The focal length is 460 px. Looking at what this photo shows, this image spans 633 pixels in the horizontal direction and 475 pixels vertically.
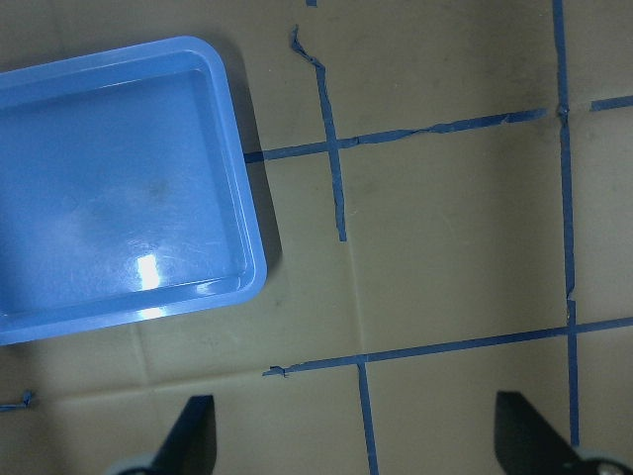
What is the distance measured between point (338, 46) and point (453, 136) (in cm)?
14.7

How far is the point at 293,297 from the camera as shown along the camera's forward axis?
50.8cm

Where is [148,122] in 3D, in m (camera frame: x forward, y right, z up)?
(0.473, -0.174, 0.119)

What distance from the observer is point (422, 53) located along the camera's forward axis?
18.00 inches

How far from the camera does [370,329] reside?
51.5 centimetres

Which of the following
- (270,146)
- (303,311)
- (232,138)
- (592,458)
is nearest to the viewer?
(232,138)

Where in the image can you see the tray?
(252,268)

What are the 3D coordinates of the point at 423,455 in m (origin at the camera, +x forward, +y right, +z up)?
(0.545, 0.125, -0.259)

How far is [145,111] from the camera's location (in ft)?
1.544

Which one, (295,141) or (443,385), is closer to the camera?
(295,141)

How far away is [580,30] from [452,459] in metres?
0.489

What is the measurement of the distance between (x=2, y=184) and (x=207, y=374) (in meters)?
0.301

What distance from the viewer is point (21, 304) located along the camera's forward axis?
0.512 metres

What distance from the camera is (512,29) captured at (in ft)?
1.483

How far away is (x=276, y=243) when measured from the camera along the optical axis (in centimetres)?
49.6

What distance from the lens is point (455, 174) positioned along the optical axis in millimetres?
480

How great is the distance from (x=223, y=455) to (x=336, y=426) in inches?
5.56

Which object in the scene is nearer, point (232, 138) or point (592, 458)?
point (232, 138)
